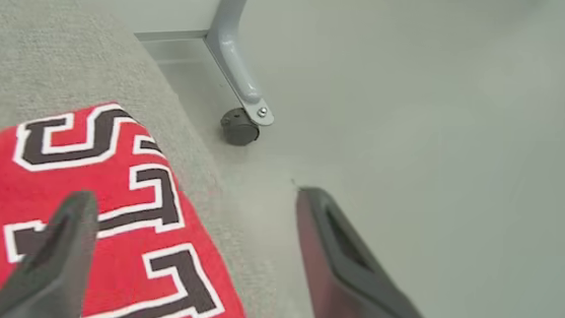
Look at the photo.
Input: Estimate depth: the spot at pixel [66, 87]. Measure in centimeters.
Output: 26.7 cm
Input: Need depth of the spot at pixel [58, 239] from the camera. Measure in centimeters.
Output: 8.8 cm
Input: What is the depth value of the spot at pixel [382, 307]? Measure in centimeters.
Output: 8.0 cm
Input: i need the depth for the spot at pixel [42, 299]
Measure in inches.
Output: 3.0 in
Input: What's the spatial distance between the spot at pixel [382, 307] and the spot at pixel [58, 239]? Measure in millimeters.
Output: 58 mm
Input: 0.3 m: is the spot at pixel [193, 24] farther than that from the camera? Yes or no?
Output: yes
